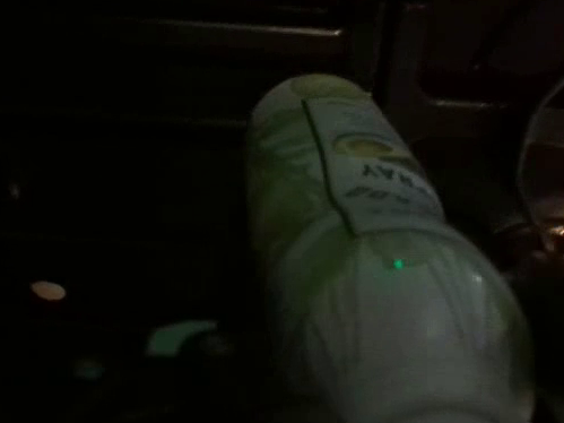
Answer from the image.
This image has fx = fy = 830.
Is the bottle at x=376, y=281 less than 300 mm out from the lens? Yes.
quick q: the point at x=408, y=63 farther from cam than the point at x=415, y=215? Yes.
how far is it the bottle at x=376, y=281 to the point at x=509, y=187 293 mm.
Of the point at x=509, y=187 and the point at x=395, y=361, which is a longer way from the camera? The point at x=509, y=187.
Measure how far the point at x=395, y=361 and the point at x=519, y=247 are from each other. 323 mm.
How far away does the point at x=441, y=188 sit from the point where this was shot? 429 mm.
